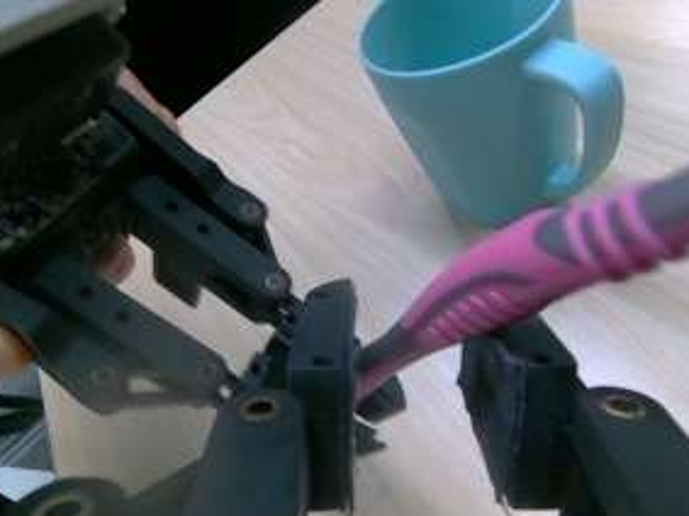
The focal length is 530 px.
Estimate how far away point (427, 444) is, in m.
0.224
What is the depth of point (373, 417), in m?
0.148
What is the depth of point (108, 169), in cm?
13.4
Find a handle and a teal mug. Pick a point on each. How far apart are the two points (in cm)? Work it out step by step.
Handle: at (566, 66), depth ≈ 17.8 cm
Teal mug: at (483, 71), depth ≈ 18.9 cm
Gap in the image plane ≈ 2.6 cm
Depth gap = 18.9 - 17.8 = 1.1 cm
Total distance = √(gap in the image plane² + depth gap²) = √(2.6² + 1.1²) = 2.8 cm
